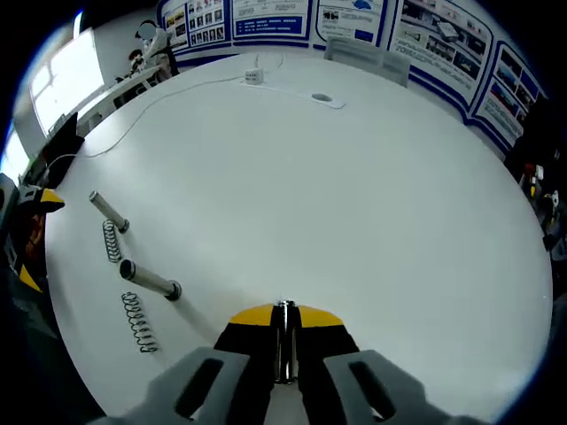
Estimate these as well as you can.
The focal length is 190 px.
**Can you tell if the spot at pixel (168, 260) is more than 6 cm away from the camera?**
Yes

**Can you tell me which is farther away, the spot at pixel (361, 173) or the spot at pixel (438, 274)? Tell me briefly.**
The spot at pixel (361, 173), I'd say.

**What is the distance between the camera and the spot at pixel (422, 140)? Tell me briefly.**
It's roughly 26.4 cm from the lens.

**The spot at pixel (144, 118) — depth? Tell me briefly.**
Somewhere near 28.4 cm.

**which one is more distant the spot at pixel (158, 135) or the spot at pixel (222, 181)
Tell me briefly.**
The spot at pixel (158, 135) is farther.

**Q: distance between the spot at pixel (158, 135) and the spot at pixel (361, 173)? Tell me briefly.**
31.5 cm

